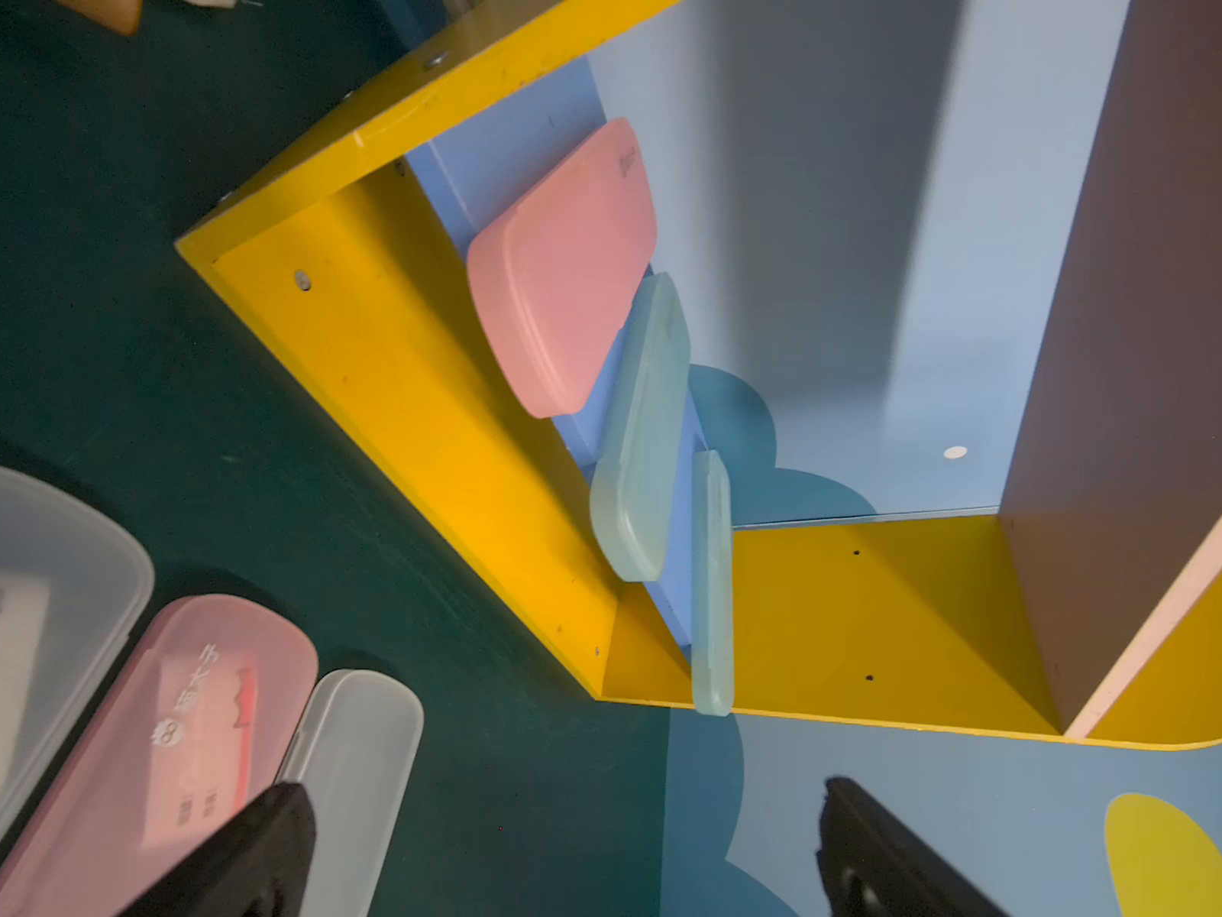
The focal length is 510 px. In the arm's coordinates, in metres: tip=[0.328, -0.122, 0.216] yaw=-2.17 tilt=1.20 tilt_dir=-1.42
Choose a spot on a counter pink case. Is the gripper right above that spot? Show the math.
Counter pink case: pixel (564, 253)
Where the gripper would land: (85, 710)
Offset right in the picture ≈ 0.072 m
Offset up in the picture ≈ 0.167 m
Picture right, in the arm's axes = (cos(yaw), sin(yaw)) = (cos(-2.17), sin(-2.17)) = (-0.564, -0.826)
Picture up, in the arm's axes = (-sin(yaw), cos(yaw)) = (0.826, -0.564)
Move = offset right · picture right + offset up · picture up = 0.072 · (-0.564, -0.826) + 0.167 · (0.826, -0.564) = (0.097, -0.154) m
New position = tip + move = (0.328, -0.122) + (0.097, -0.154) = (0.425, -0.276) m
Distance to move = √(0.097² + (-0.154)²) = 0.182 m
Lined up (within 0.02 m)? 0.182 ≥ 0.02, so no
